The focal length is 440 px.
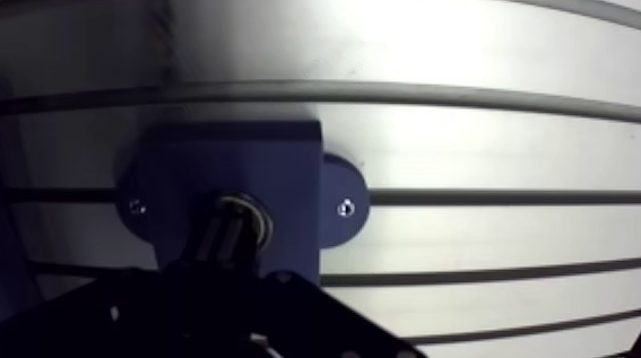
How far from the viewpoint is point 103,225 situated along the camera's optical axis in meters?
0.20

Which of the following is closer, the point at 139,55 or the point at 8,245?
the point at 139,55

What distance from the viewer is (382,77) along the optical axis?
0.18 m

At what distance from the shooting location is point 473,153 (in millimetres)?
192

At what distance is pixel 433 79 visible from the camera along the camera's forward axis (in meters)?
0.18

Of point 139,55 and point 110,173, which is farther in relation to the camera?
point 110,173

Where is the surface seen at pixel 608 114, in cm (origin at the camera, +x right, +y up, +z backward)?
(15.2, 3.5, -19.0)

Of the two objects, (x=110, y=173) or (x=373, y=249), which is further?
(x=373, y=249)

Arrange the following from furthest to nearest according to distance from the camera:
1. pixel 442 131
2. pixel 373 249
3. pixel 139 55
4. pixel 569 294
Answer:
pixel 569 294 > pixel 373 249 > pixel 442 131 > pixel 139 55

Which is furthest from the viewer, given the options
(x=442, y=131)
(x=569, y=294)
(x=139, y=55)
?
(x=569, y=294)

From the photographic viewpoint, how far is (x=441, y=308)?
23.5cm

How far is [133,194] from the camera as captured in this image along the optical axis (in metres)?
0.19

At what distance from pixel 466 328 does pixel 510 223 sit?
0.08 meters

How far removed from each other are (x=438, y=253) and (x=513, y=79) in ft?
0.31

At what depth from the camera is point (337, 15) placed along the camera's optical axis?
0.540 feet

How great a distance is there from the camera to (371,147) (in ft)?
0.62

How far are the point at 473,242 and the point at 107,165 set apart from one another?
0.19 metres

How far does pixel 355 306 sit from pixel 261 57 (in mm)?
142

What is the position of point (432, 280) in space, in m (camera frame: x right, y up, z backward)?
(0.062, -0.055, -0.228)

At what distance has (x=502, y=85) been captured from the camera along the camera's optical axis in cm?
17.8

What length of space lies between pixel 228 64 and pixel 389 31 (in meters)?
0.07

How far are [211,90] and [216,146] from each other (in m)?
0.03

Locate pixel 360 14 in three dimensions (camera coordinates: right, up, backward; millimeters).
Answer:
(16, 66, -164)
